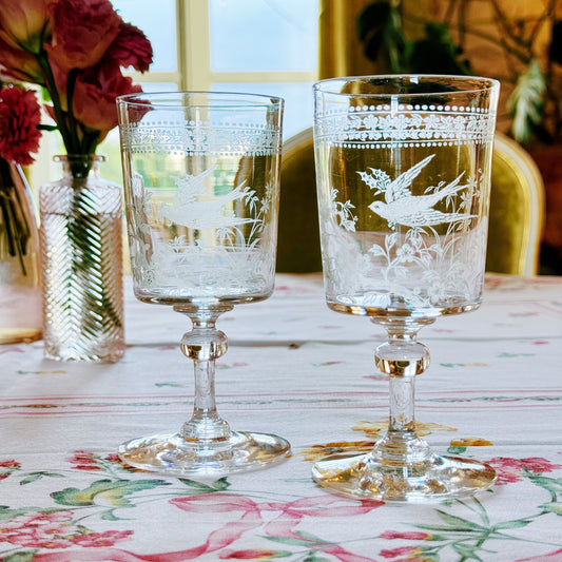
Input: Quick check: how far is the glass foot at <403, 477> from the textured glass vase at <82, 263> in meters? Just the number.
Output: 0.346
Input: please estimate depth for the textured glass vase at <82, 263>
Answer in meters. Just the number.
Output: 0.819
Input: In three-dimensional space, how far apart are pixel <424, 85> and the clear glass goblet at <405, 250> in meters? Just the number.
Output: 0.066
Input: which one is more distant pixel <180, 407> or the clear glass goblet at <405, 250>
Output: pixel <180, 407>
